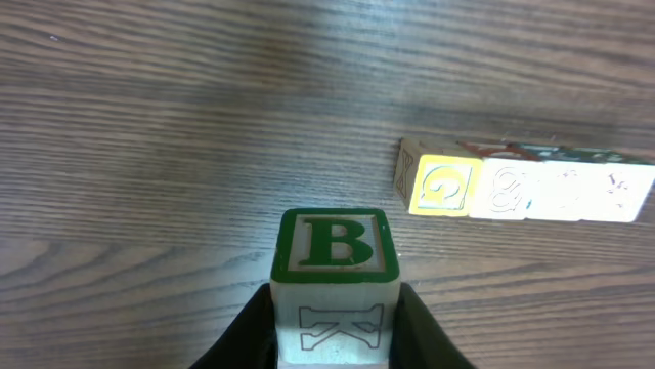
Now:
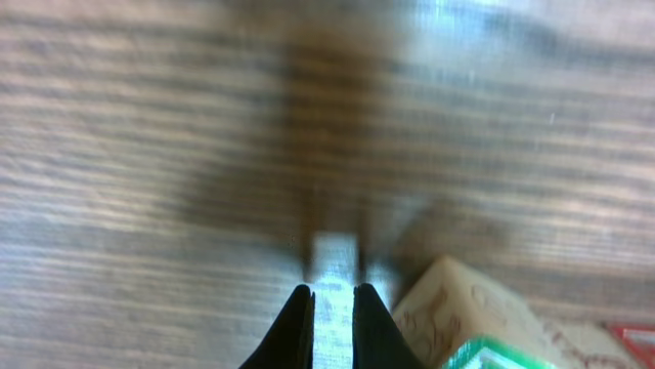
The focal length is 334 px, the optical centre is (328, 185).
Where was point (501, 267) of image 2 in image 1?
[398, 103]
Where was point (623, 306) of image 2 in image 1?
[467, 130]
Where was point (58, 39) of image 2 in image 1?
out of view
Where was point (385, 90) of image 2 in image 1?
out of view
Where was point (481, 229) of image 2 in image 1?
[385, 77]
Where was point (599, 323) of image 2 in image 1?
[455, 142]
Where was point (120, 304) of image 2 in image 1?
[150, 141]
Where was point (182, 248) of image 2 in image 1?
[199, 94]
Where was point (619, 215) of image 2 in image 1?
[459, 68]
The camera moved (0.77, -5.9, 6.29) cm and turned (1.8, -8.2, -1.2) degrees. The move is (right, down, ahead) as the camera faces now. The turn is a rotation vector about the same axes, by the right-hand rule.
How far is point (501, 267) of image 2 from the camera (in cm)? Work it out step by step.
In image 1: (398, 103)
Lens distortion: small
Corrected for the turn = (398, 103) rotated by (-1.8, 8.2, 1.2) degrees = (451, 113)
Shift in y = 113 - 267 = -154 px
Pixels from centre = 113 - 185 = -72 px
Depth = (focal length · move down - pixels from centre · move ahead) / shift = (334 · (-5.9) - (-72) · 6.29) / (-154) = (-1970.6 - (-452.88)) / (-154) = -1517.72 / (-154) = 9.9 cm
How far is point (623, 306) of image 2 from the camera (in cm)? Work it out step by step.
In image 1: (467, 130)
Lens distortion: small
Corrected for the turn = (467, 130) rotated by (-1.8, 8.2, 1.2) degrees = (527, 141)
Shift in y = 141 - 306 = -165 px
Pixels from centre = 141 - 185 = -44 px
Depth = (focal length · move down - pixels from centre · move ahead) / shift = (334 · (-5.9) - (-44) · 6.29) / (-165) = (-1970.6 - (-276.76)) / (-165) = -1693.84 / (-165) = 10.3 cm
